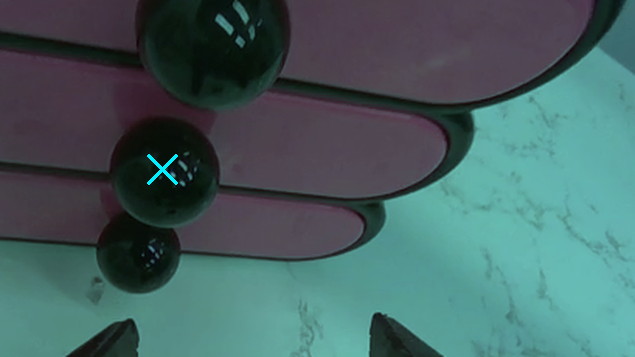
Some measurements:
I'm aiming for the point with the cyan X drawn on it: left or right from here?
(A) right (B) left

(B)

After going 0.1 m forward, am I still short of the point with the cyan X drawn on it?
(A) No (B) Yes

(A)

